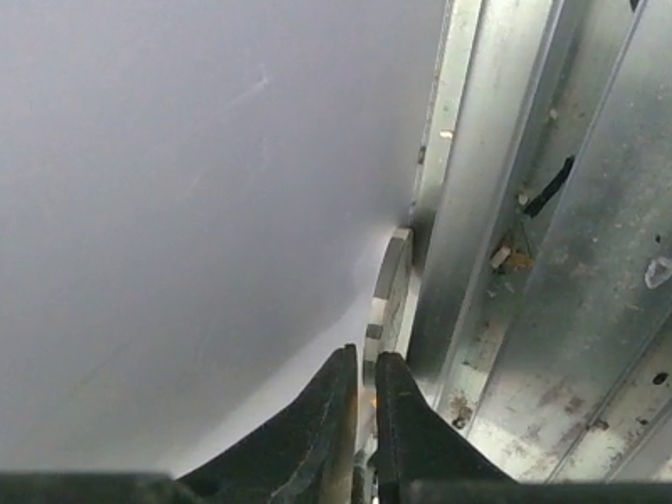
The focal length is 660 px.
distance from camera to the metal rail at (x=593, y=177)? 3.4 in or so.
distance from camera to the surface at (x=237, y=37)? 3.1 in or so.
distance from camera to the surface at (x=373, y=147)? 4.8 in or so.
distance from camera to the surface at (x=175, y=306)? 3.8 in or so.
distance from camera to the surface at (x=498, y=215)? 4.1 in or so.
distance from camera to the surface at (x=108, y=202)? 3.0 in or so.
